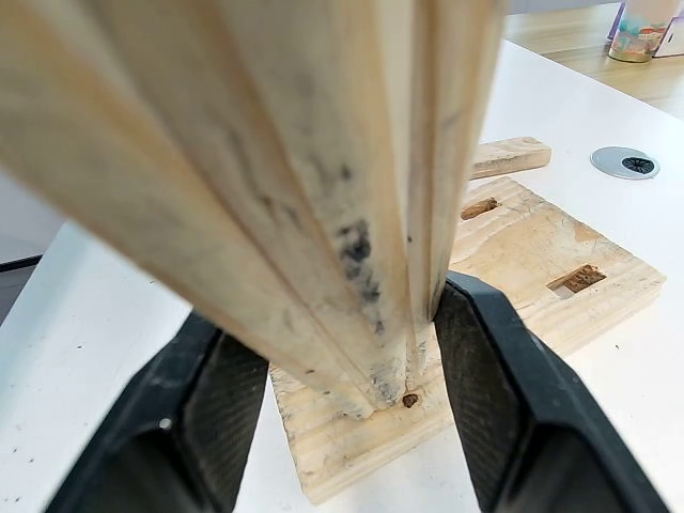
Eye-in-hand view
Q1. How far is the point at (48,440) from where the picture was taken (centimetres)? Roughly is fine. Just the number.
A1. 19

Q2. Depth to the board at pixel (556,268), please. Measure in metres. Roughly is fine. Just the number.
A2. 0.20

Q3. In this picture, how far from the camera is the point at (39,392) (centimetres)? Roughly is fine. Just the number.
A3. 21

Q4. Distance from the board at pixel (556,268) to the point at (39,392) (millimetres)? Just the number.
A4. 344

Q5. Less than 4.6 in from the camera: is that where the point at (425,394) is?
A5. nope

